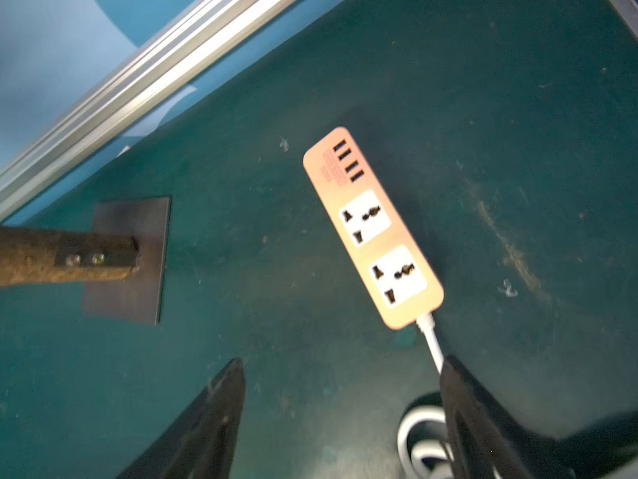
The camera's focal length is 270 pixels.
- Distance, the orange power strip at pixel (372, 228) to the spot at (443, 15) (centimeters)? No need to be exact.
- Estimated: 20 cm.
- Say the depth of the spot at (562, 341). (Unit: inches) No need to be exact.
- The camera is 7 in from the spot at (562, 341).
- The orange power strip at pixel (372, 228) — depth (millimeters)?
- It's 214 mm away.
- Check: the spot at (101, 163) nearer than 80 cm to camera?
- yes
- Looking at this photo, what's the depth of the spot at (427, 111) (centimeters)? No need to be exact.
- Its depth is about 23 cm.
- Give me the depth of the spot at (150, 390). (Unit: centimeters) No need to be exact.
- 33 cm from the camera.
